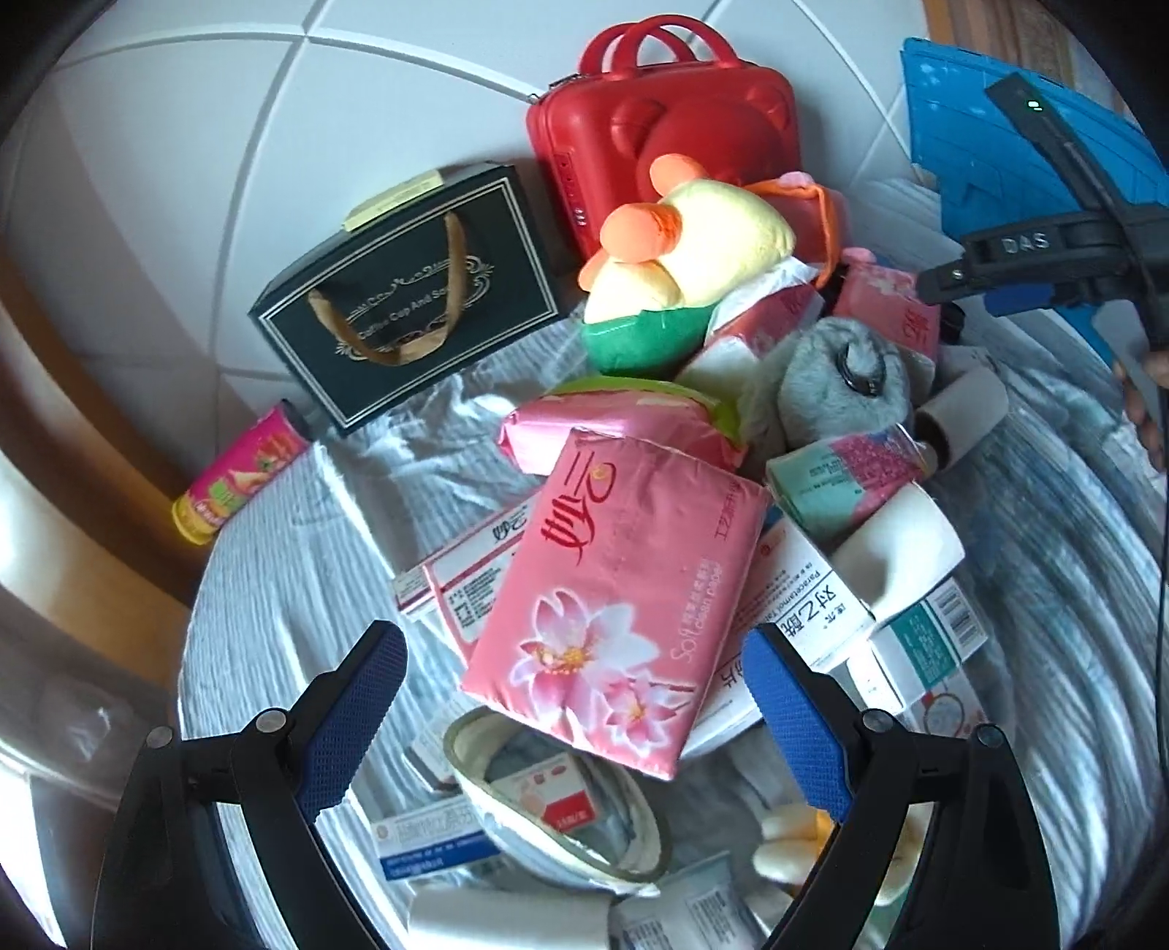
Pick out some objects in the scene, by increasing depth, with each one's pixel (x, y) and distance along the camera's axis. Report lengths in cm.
- yellow plush toy: [796, 835]; 13.6 cm
- teal and white box: [927, 643]; 13.9 cm
- pink tissue pack: [605, 633]; 14.5 cm
- white paper roll: [909, 546]; 14.6 cm
- beige tape roll: [471, 743]; 18.1 cm
- yellow plush toy: [705, 237]; 20.3 cm
- pink tissue pack: [730, 356]; 24.3 cm
- pink tissue pack: [534, 435]; 25.7 cm
- pink tissue pack: [885, 299]; 25.8 cm
- green gift box: [382, 310]; 36.4 cm
- pink snack canister: [280, 436]; 41.0 cm

